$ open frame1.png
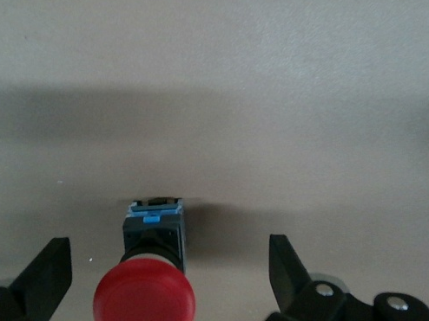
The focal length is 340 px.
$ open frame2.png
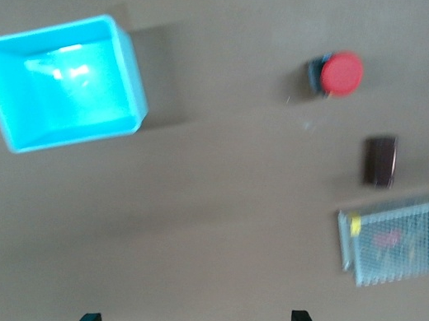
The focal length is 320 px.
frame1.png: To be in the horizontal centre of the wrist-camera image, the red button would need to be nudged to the right.
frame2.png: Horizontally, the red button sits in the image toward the right.
